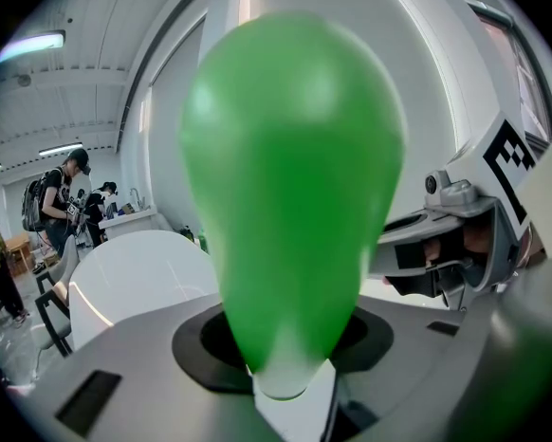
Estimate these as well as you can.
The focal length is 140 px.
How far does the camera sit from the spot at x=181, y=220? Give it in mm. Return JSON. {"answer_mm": 1225}
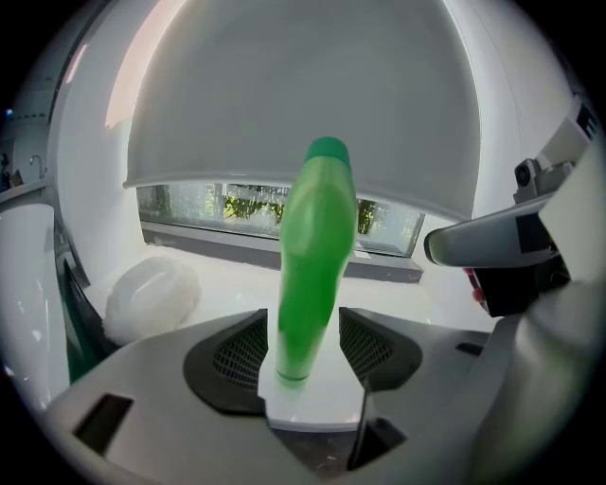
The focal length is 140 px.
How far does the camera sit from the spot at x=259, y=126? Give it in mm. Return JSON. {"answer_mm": 164}
